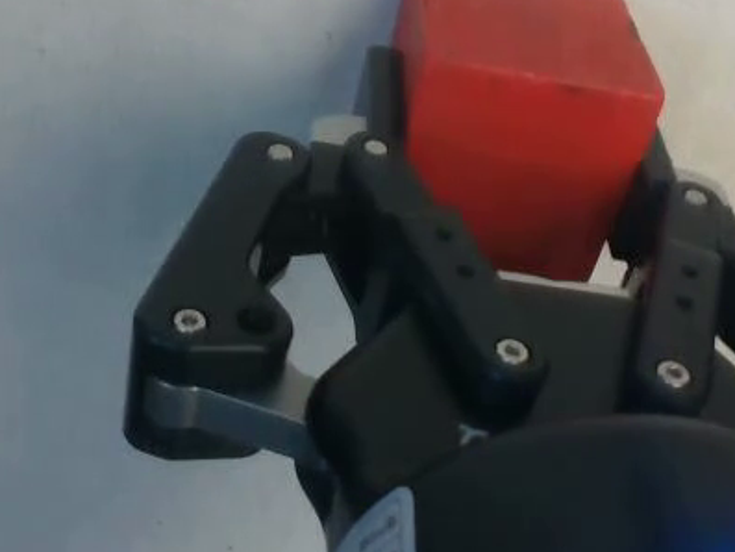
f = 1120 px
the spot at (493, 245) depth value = 24.1 cm
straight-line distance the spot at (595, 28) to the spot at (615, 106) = 2.6 cm
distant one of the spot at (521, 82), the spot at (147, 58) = The spot at (147, 58)
